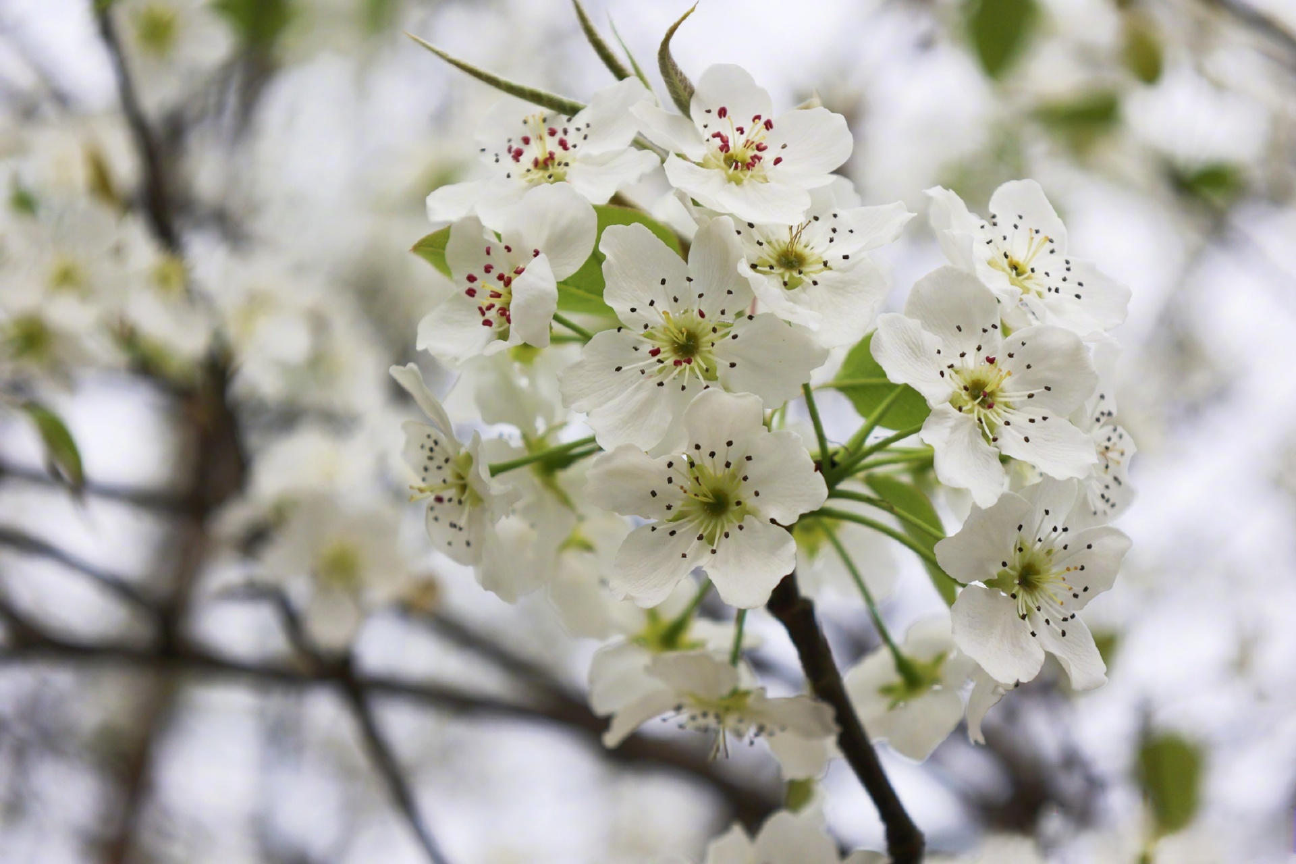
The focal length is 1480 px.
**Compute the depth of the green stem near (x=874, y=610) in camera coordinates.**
19 centimetres

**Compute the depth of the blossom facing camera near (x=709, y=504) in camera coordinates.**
16 centimetres

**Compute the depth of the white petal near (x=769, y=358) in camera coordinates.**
16 centimetres

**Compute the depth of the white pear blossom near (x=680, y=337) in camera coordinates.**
16 centimetres

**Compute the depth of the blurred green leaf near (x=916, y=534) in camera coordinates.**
17 centimetres

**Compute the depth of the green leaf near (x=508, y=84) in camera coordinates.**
16 centimetres

